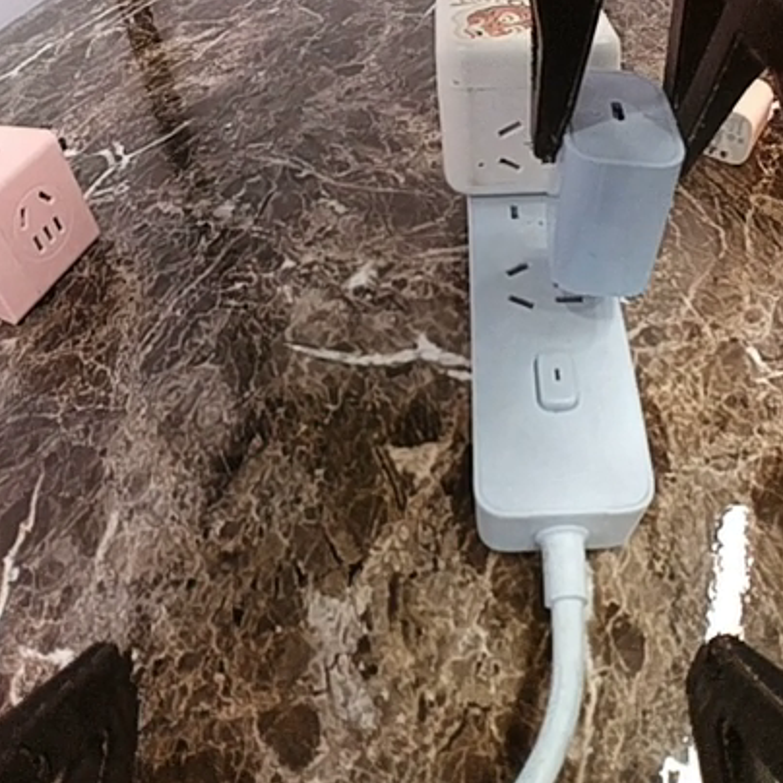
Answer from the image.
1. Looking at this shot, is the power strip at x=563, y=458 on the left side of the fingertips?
Nope.
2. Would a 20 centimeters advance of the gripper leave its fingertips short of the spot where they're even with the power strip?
Nope.
